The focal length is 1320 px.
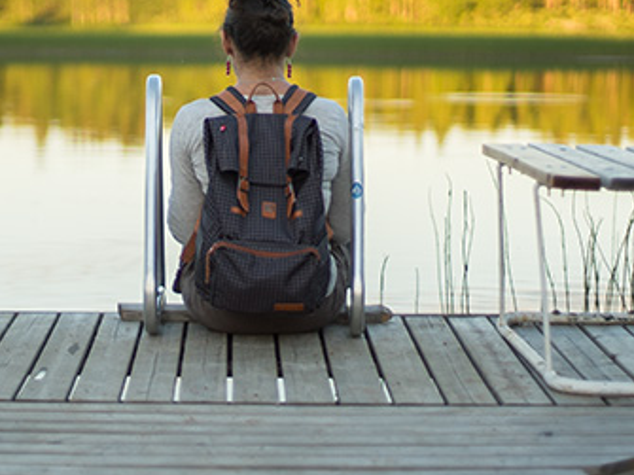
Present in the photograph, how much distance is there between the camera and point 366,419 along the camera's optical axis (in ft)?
11.4

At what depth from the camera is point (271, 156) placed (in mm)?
3733

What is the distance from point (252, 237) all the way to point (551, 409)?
937 mm

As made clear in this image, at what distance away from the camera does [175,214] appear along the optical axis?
12.9 ft

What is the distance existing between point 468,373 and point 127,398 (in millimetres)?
1007

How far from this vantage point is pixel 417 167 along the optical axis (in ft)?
43.8

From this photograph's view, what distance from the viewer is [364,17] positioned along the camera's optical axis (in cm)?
6057

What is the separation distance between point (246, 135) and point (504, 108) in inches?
696

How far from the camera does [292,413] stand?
348 cm

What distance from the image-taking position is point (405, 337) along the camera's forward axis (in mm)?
4302

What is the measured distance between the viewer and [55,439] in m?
3.23

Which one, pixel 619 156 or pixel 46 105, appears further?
pixel 46 105

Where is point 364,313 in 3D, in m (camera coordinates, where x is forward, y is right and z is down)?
(4.25, 0.15, 0.24)

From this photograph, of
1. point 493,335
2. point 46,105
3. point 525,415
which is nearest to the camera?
point 525,415

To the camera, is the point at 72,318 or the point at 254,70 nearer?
the point at 254,70

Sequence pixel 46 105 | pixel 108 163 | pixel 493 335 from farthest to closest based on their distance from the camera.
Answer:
pixel 46 105 > pixel 108 163 > pixel 493 335

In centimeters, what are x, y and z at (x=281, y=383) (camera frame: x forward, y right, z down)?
(382, -10, 41)

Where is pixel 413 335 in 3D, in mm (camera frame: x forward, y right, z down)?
(4335, 307, 314)

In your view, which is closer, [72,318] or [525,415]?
[525,415]

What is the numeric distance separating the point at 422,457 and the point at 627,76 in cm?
3145

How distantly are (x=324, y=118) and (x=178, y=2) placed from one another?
197 feet

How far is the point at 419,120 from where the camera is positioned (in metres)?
18.8

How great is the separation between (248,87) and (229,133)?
7.6 inches
